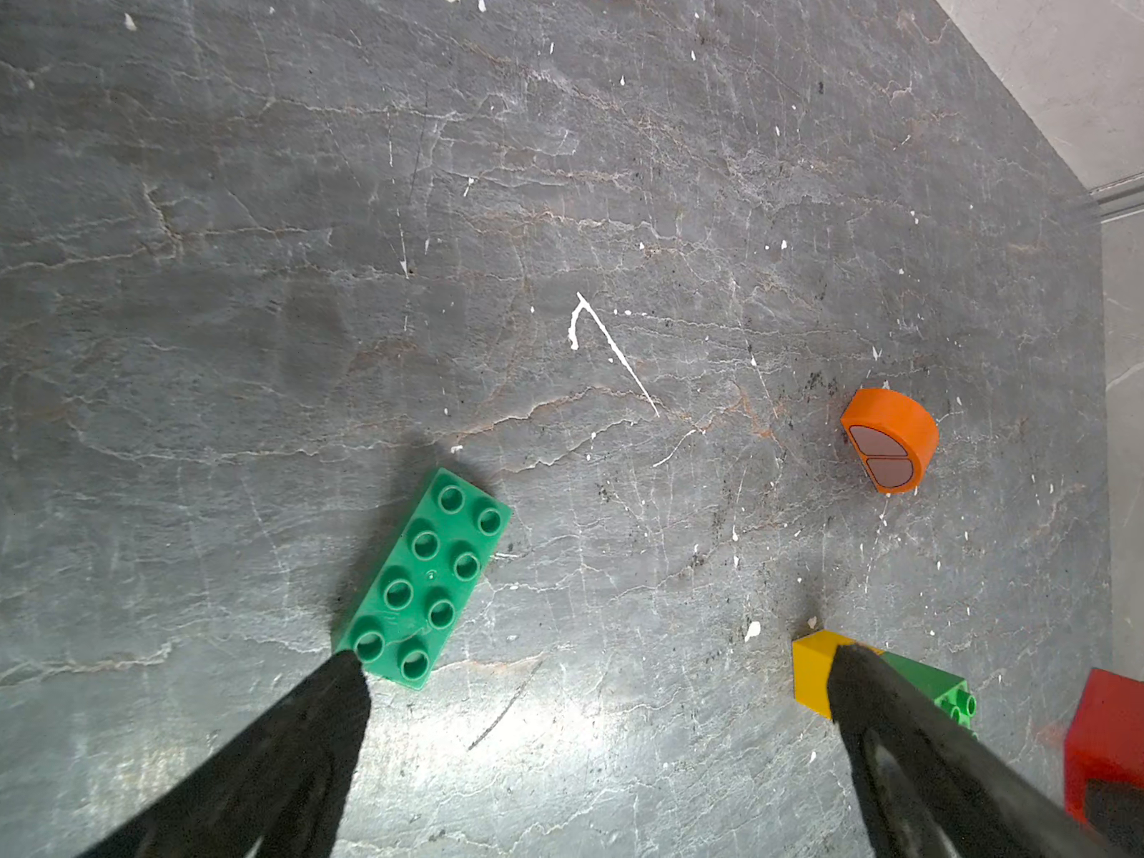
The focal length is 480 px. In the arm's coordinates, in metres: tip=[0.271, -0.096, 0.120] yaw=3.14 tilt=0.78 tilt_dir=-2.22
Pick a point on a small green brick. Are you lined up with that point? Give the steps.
Small green brick: pixel (397, 630)
Spot straight below the gripper: (474, 592)
Error right in the image ~ -0.025 m
Error up in the image ~ -0.009 m
Image right, in the arm's axes = (cos(yaw), sin(yaw)) = (cos(3.14), sin(3.14)) = (-1.000, 0.002)
Image up, in the arm's axes = (-sin(yaw), cos(yaw)) = (-0.002, -1.000)
Move = error right * image right + error up * image up = -0.025 * (-1.000, 0.002) + (-0.009) * (-0.002, -1.000) = (0.025, 0.009) m
Goal = tip + move = (0.271, -0.096) + (0.025, 0.009) = (0.296, -0.087) m
Length of the move = sqrt(0.025**2 + 0.009**2) = 0.027 m
Lined up (within 0.02 m)? 0.027 >= 0.02, so no
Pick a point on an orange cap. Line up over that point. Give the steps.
Orange cap: pixel (892, 430)
Spot straight below the gripper: (474, 592)
Error right in the image ~ 0.256 m
Error up in the image ~ 0.064 m
Image right, in the arm's axes = (cos(yaw), sin(yaw)) = (cos(3.14), sin(3.14)) = (-1.000, 0.002)
Image up, in the arm's axes = (-sin(yaw), cos(yaw)) = (-0.002, -1.000)
Move = error right * image right + error up * image up = 0.256 * (-1.000, 0.002) + 0.064 * (-0.002, -1.000) = (-0.256, -0.063) m
Goal = tip + move = (0.271, -0.096) + (-0.256, -0.063) = (0.015, -0.159) m
Length of the move = sqrt((-0.256)**2 + (-0.063)**2) = 0.264 m
Already lined up (within 0.02 m)? 0.264 >= 0.02, so no
